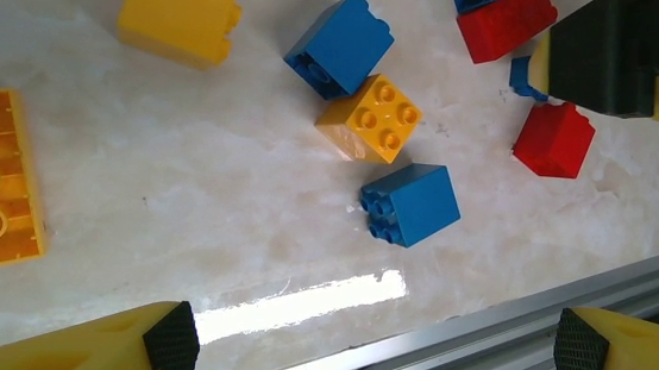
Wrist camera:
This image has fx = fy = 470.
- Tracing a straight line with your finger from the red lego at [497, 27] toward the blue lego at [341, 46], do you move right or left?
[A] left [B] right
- [A] left
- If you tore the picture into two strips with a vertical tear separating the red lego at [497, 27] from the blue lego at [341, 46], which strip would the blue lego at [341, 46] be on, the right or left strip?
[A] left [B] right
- [A] left
